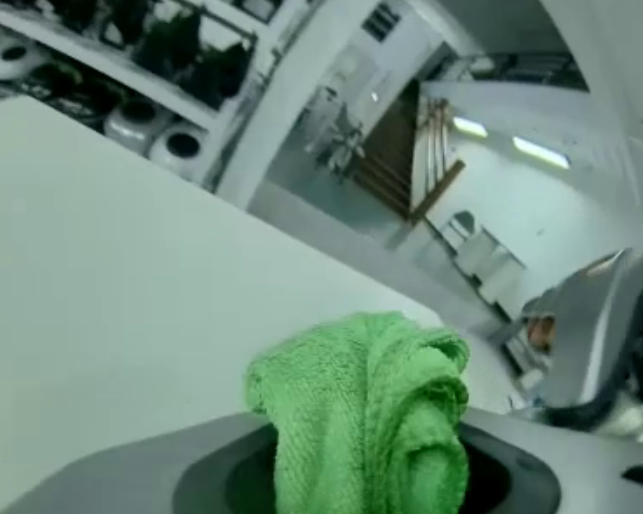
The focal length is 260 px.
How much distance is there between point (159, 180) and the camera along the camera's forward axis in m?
0.24

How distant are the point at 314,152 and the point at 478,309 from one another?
280.6 cm

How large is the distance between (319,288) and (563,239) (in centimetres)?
413.4

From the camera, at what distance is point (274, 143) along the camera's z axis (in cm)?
159.9

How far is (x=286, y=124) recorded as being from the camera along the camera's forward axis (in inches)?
61.42

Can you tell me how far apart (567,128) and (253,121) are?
13.105 feet

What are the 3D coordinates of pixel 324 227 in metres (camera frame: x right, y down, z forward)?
(0.026, -0.232, 2.052)

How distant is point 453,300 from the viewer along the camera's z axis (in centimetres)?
258.1

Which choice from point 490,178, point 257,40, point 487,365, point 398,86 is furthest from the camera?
point 490,178

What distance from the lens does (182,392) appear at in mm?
125

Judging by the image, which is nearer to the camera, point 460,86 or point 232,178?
point 232,178

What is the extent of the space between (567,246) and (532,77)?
9.570 feet

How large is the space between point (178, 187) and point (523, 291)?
403.2 cm

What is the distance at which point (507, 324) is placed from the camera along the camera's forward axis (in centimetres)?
284.4

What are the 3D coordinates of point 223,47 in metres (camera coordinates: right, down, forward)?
(-0.397, -0.804, 0.862)

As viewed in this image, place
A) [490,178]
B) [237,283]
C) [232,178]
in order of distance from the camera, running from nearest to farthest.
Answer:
[237,283] → [232,178] → [490,178]

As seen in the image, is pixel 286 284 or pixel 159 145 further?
pixel 159 145

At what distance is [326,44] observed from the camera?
1268mm

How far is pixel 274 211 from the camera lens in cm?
195.3

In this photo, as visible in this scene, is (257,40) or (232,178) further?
(232,178)

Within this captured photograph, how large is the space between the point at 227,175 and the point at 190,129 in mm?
364

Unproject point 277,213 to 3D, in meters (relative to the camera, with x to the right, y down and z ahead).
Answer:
(-0.326, -0.325, 1.963)

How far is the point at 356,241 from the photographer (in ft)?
6.99
